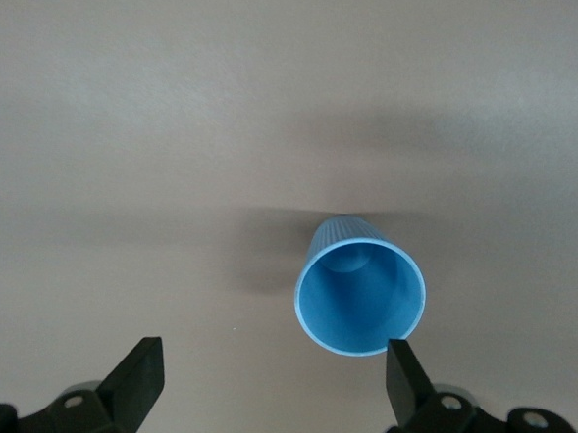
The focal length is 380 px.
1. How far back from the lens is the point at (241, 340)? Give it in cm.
36.0
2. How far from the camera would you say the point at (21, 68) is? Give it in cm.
30.4
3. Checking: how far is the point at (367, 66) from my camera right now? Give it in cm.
29.6
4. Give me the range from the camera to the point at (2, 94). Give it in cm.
30.9
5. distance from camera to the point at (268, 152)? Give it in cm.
31.6
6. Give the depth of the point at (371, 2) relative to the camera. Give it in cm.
28.5
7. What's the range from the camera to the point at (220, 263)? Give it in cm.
34.1
